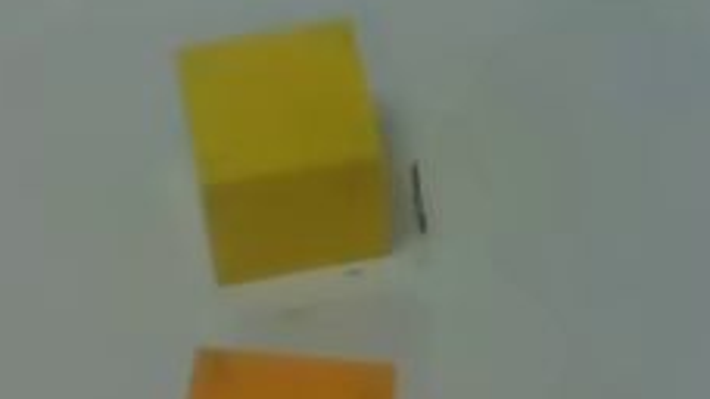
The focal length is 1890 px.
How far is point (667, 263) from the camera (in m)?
0.44
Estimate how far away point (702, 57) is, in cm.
48.0
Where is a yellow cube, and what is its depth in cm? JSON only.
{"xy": [278, 107], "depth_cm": 41.6}
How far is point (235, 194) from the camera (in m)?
0.41
